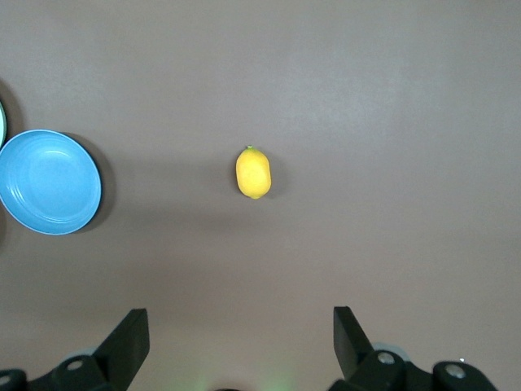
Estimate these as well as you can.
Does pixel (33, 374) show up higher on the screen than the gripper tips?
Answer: Nope.
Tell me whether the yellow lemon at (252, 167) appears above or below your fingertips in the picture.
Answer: The yellow lemon at (252, 167) appears above the fingertips in the picture.
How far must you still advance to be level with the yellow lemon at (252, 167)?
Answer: It's 37.0 centimeters.
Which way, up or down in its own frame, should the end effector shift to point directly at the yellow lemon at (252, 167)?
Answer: You'd move up.
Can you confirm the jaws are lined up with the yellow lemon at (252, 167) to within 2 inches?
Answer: nope
